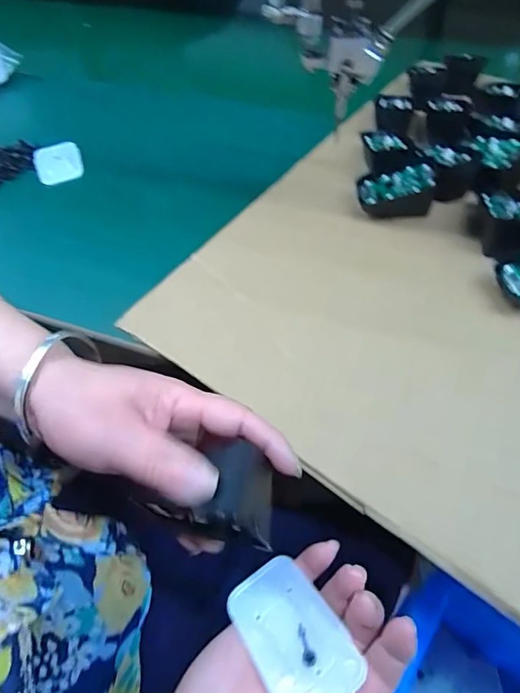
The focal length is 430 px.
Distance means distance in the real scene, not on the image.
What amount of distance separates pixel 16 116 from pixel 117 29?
0.826 ft

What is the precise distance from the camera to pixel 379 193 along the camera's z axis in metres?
0.371

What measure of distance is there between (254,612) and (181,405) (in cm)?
11.6

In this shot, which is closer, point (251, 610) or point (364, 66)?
point (251, 610)

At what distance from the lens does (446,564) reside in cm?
24.0

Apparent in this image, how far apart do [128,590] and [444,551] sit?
201 millimetres

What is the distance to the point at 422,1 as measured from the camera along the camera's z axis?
249 millimetres

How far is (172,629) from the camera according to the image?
1.068 ft

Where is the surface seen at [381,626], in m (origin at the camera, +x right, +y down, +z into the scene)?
(0.060, 0.135, 0.215)

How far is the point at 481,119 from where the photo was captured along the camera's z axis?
0.434 m

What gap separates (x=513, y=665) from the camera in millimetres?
387

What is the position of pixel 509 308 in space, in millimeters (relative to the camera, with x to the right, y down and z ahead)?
(192, -30, 320)

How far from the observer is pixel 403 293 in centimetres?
33.8

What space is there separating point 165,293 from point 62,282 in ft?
0.301

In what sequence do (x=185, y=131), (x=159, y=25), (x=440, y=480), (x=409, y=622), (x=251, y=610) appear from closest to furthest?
(x=409, y=622)
(x=251, y=610)
(x=440, y=480)
(x=185, y=131)
(x=159, y=25)

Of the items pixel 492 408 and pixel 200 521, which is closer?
pixel 200 521

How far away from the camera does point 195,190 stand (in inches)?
17.36

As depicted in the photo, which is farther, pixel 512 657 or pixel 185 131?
pixel 185 131

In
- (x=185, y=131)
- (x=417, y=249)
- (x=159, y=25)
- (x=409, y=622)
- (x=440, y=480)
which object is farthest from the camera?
(x=159, y=25)

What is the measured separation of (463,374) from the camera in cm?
29.9

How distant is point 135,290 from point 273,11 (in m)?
0.225

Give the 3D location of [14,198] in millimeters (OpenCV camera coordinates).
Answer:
(-251, -155, 455)
